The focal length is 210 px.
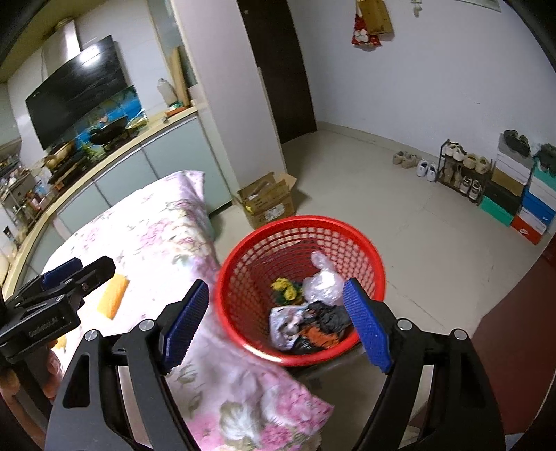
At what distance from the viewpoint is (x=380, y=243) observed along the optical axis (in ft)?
3.38

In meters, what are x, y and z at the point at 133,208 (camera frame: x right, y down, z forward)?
(-0.368, -0.051, 0.463)

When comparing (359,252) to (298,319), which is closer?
(359,252)

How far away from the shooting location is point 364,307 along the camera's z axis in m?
0.09

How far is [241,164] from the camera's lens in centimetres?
114.0

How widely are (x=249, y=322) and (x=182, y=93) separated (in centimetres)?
127.2

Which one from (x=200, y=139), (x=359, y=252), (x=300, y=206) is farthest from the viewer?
(x=300, y=206)

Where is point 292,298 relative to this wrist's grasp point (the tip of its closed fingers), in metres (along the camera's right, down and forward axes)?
(0.026, 0.079, 0.210)

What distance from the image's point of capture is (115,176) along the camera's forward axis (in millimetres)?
966

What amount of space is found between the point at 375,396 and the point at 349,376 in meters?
0.14

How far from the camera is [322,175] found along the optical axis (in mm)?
1593

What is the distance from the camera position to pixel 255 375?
180 mm

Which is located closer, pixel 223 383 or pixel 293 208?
pixel 223 383

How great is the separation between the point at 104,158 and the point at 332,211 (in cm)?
145.6

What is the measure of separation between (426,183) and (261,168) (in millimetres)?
1177

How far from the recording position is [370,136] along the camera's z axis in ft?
5.92

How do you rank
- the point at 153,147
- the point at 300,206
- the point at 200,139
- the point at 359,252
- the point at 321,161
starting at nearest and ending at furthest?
1. the point at 359,252
2. the point at 153,147
3. the point at 200,139
4. the point at 300,206
5. the point at 321,161

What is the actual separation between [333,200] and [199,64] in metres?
1.12

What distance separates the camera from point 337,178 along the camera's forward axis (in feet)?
4.99

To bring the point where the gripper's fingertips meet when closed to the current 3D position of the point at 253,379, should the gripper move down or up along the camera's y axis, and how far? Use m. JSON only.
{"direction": "down", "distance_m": 0.115}

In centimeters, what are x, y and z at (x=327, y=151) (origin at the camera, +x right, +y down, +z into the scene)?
(48.4, -72.0, 187.6)

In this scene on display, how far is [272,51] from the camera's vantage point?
157.0cm

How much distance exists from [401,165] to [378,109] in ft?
1.92

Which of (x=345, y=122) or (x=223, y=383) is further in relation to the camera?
(x=345, y=122)

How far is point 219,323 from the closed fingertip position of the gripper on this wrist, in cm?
13.4

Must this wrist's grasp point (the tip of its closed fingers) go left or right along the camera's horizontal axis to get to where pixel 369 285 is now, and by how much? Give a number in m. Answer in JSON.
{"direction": "right", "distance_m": 0.117}

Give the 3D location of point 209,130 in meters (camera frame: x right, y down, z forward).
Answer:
(-0.373, -0.549, 1.074)
